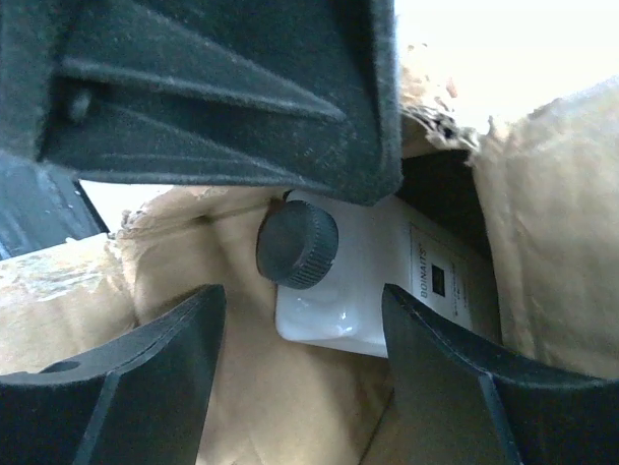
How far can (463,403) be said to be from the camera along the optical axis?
0.070 metres

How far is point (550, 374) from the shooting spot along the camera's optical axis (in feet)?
0.222

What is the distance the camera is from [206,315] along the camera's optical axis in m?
0.121

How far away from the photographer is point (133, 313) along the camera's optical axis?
0.136 metres

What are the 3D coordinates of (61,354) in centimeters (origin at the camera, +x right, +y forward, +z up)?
(-7.9, 12.5, -3.9)

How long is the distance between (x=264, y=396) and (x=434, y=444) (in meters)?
0.092

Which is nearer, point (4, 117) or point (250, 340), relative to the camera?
point (4, 117)

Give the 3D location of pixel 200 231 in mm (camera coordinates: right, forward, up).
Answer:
(-42, 153, 0)

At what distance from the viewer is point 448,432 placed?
78 mm

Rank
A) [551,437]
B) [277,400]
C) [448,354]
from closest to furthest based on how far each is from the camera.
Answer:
[551,437]
[448,354]
[277,400]

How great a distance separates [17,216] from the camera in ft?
0.882

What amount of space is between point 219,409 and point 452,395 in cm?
10.3

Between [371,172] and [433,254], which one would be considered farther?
[433,254]

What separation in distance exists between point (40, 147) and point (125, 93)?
0.055 feet

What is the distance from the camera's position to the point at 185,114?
7.2 centimetres

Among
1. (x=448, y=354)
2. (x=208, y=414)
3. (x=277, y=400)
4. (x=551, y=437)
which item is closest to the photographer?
(x=551, y=437)

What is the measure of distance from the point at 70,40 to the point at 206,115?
0.087 ft

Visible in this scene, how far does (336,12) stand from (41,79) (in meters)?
0.039

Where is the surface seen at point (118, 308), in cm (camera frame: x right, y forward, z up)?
(-6.6, 13.5, -2.6)

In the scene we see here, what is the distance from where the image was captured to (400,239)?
16.9cm

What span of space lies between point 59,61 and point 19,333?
110 mm

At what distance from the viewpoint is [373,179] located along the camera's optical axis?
0.092 m

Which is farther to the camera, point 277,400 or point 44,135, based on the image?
point 277,400
